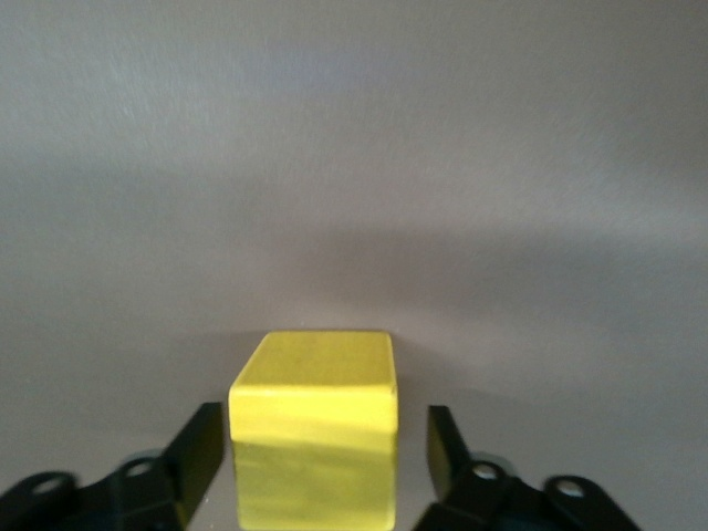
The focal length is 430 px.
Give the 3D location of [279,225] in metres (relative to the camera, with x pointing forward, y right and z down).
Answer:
(0.163, -0.029, -0.016)

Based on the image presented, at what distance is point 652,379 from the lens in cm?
17.1

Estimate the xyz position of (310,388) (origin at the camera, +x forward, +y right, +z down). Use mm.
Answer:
(126, -14, 36)

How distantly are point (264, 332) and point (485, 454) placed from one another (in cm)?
10.5

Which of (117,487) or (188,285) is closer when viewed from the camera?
(117,487)

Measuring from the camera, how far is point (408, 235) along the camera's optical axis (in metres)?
0.162

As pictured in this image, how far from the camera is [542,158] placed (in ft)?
0.511

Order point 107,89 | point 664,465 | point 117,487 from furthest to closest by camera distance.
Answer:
point 664,465, point 107,89, point 117,487

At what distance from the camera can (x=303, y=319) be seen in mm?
170

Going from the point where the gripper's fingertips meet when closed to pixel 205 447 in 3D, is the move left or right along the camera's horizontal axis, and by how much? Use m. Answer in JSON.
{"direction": "left", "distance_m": 0.038}

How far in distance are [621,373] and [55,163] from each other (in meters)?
0.235

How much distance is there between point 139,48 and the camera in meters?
0.152

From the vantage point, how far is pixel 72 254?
6.57 inches

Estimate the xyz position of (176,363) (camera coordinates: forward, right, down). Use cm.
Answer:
(17.5, -7.4, 3.9)

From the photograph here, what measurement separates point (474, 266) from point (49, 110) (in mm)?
169

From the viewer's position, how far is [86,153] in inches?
6.27

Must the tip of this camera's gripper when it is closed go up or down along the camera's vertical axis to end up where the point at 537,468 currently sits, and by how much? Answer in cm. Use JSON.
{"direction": "down", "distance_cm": 2.6}

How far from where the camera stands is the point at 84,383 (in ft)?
0.582

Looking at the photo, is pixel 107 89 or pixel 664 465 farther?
pixel 664 465

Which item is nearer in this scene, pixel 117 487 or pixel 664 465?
pixel 117 487

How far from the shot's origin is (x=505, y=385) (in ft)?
0.568

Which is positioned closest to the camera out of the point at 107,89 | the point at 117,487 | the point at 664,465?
the point at 117,487

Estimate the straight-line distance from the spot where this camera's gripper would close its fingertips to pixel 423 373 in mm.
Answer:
42

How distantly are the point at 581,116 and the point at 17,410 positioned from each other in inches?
10.02

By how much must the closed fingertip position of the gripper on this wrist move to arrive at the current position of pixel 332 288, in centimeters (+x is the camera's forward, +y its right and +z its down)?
(0.3, 0.1, -5.2)

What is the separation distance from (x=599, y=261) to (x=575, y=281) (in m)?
0.011

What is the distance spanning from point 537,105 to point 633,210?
0.054 m
